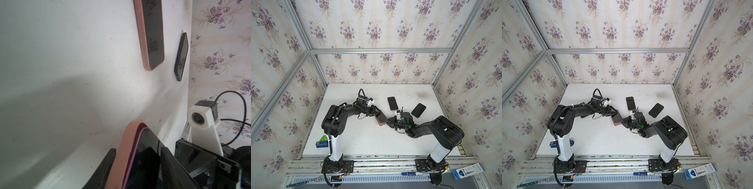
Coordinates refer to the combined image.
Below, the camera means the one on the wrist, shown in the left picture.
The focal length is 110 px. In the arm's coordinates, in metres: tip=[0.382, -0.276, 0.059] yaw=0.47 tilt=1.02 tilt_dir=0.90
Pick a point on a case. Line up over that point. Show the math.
Case: at (121, 155)
Where the gripper would land: (140, 153)
Gap right in the image ≈ -0.026 m
Gap up in the image ≈ 0.014 m
Image right, in the arm's axes = (cos(yaw), sin(yaw)) = (cos(0.47), sin(0.47)) = (0.892, 0.453)
Image up, in the arm's axes = (-sin(yaw), cos(yaw)) = (-0.453, 0.892)
Move = gap right · image right + gap up · image up = -0.026 · (0.892, 0.453) + 0.014 · (-0.453, 0.892) = (-0.030, 0.001) m
Target = tip + move = (0.382, -0.276) + (-0.030, 0.001) = (0.352, -0.275) m
Length of the move = √((-0.030)² + 0.001²) = 0.030 m
Lined up before the move (within 0.02 m)? 0.030 ≥ 0.02, so no
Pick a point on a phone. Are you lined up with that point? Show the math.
Phone: at (147, 155)
Where the gripper would land: (140, 153)
Gap right in the image ≈ -0.005 m (measured parallel to the ground, though from here the point appears right of the landing spot)
Gap up in the image ≈ 0.006 m
Image right, in the arm's axes = (cos(yaw), sin(yaw)) = (cos(0.47), sin(0.47)) = (0.892, 0.453)
Image up, in the arm's axes = (-sin(yaw), cos(yaw)) = (-0.453, 0.892)
Move = gap right · image right + gap up · image up = -0.005 · (0.892, 0.453) + 0.006 · (-0.453, 0.892) = (-0.007, 0.003) m
Target = tip + move = (0.382, -0.276) + (-0.007, 0.003) = (0.375, -0.273) m
Length of the move = √((-0.007)² + 0.003²) = 0.008 m
Lined up (within 0.02 m)? 0.008 < 0.02, so yes
